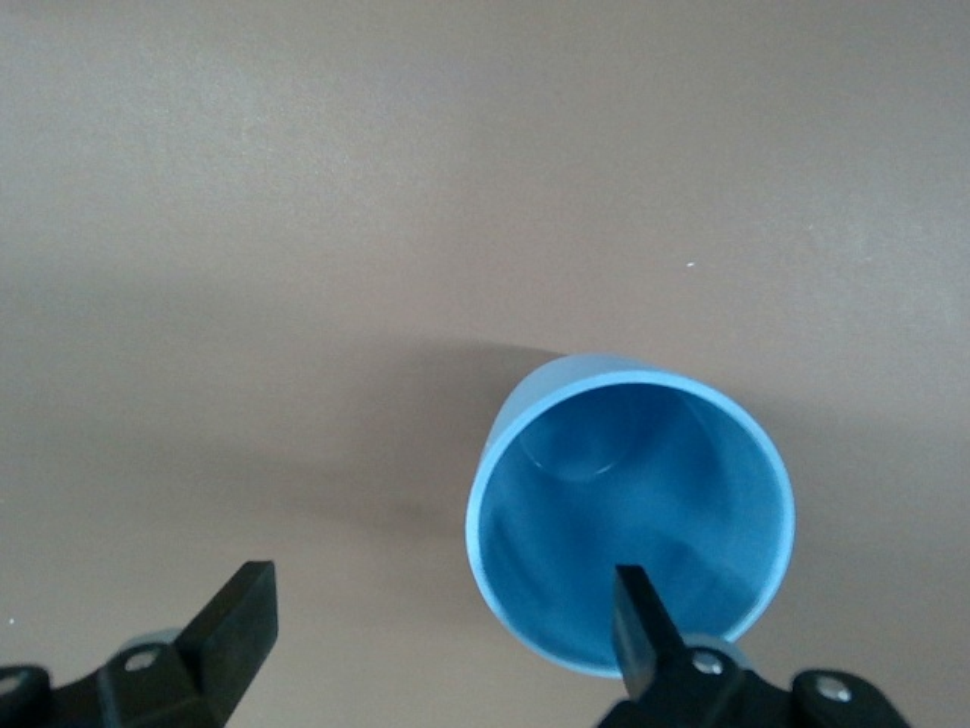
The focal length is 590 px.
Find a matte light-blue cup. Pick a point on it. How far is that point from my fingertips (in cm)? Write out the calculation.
Where the fingertips would meet: pixel (450, 580), depth: about 16.4 cm
Matte light-blue cup: pixel (617, 461), depth: about 24.5 cm
Ahead = object depth - fingertip depth = 24.5 - 16.4 = 8.1 cm
Right of the fingertips: about 6.5 cm
Down from the fingertips: about -2.0 cm
Distance = sqrt(ahead^2 + right^2 + down^2) = sqrt(8.1^2 + 6.5^2 + (-2.0)^2) = 10.6 cm
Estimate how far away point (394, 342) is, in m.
0.240
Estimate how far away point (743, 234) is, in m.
0.230
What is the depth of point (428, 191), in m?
0.230
